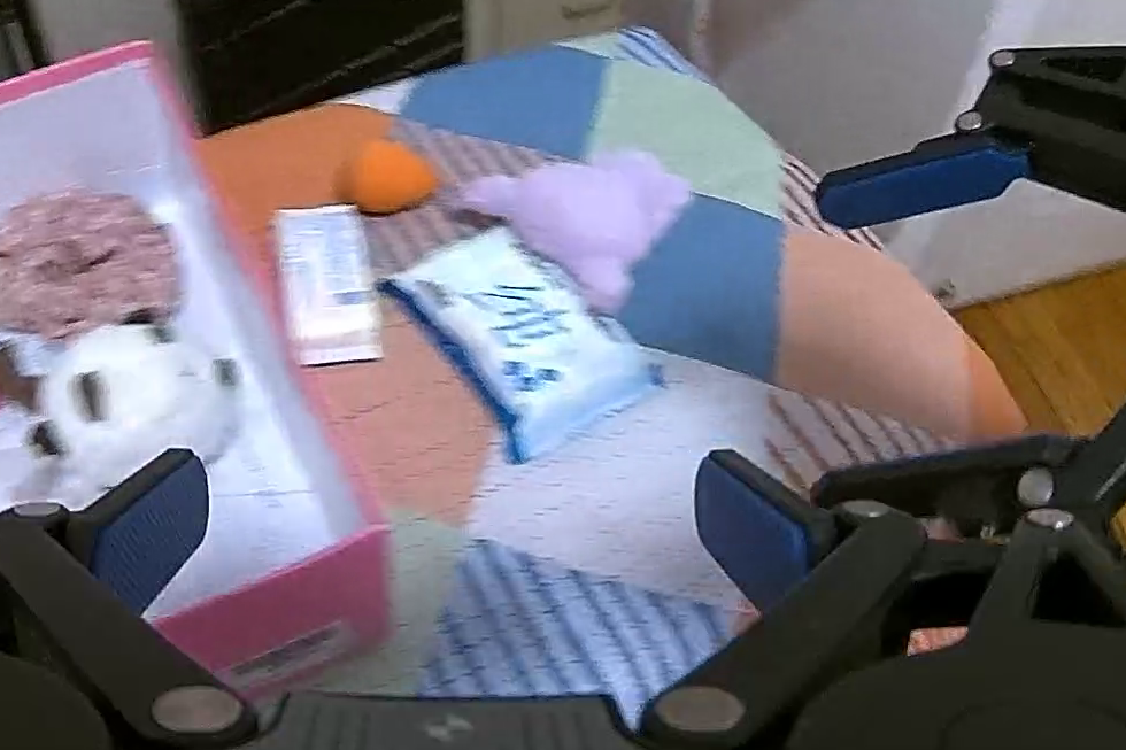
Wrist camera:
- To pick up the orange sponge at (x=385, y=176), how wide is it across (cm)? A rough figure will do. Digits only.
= 5
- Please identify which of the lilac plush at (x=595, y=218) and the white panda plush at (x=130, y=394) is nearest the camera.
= white panda plush
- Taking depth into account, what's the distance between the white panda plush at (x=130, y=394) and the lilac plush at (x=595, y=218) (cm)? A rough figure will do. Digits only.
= 23
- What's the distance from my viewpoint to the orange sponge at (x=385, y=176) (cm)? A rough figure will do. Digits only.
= 45
